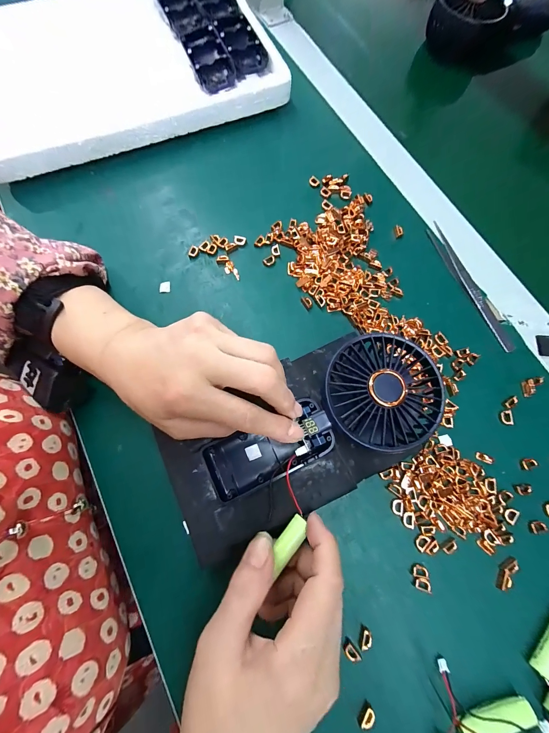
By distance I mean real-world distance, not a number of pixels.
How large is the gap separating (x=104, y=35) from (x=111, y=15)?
2.8 cm

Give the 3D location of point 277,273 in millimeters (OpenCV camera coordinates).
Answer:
(3, -94, 298)

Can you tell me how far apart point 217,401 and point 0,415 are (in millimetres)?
150

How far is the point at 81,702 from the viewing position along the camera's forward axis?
16.5cm

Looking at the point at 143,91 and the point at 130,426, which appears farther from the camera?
the point at 143,91

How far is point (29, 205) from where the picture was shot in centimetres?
32.1

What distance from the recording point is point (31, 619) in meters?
0.166

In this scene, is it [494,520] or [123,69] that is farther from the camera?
[123,69]

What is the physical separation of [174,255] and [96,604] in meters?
0.293

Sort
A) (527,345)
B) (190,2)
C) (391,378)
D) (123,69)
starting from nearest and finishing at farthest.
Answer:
1. (391,378)
2. (527,345)
3. (190,2)
4. (123,69)

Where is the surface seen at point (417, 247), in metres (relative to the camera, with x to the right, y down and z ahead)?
(0.148, -0.124, 0.307)

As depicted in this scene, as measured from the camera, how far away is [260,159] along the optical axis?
345 millimetres

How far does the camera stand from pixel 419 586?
0.225m

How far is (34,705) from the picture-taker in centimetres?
15.2

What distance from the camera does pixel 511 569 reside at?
0.228 m

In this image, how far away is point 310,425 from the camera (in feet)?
0.698

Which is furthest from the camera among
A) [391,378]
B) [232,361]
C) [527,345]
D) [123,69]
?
[123,69]

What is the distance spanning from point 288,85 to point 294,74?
0.054 metres

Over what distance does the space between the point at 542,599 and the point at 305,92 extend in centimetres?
57.0

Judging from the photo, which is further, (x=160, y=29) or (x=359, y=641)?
(x=160, y=29)

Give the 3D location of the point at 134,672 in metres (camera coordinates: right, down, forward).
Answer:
(-0.121, 0.263, 0.254)

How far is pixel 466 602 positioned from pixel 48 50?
836mm

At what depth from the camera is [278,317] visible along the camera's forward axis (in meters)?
0.286
